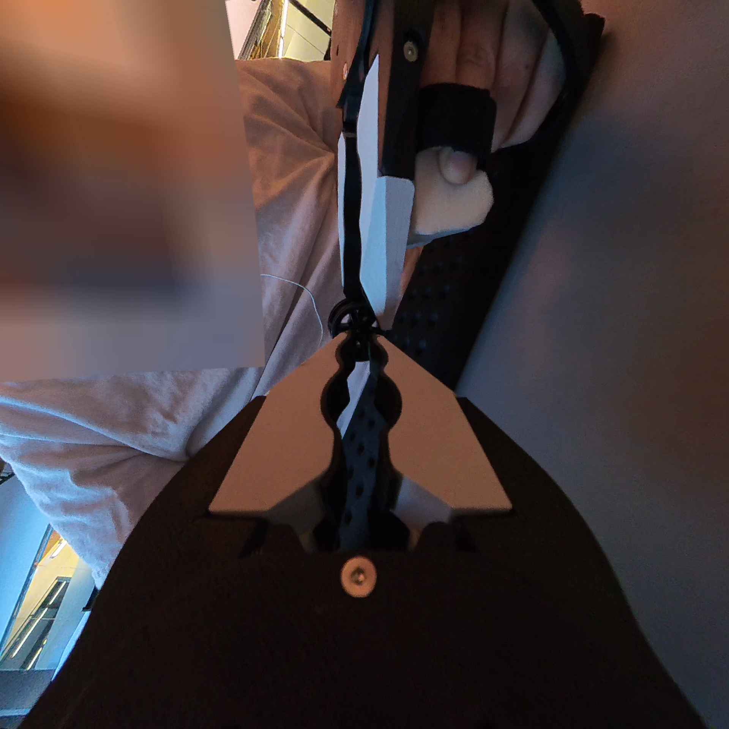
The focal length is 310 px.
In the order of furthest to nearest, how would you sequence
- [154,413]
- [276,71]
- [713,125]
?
[276,71], [154,413], [713,125]

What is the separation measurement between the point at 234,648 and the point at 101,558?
277 mm

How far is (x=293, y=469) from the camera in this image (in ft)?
0.24

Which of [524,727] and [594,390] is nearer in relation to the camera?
[524,727]

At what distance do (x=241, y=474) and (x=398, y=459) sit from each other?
37mm

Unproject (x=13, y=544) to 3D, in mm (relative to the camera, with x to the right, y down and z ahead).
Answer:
(-3915, 2007, 3407)

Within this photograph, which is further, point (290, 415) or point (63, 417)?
point (63, 417)

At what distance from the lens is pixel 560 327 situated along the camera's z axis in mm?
150

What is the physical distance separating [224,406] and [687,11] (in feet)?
1.23

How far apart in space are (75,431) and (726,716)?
0.35m

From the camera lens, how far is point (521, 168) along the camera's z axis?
0.643 ft

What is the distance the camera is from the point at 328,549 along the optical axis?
227 mm

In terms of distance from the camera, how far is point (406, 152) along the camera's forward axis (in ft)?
0.38

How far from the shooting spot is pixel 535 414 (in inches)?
5.72

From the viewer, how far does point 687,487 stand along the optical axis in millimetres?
93

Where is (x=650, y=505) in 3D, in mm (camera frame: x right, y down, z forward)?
(93, 46, 99)

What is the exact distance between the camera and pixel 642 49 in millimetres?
168
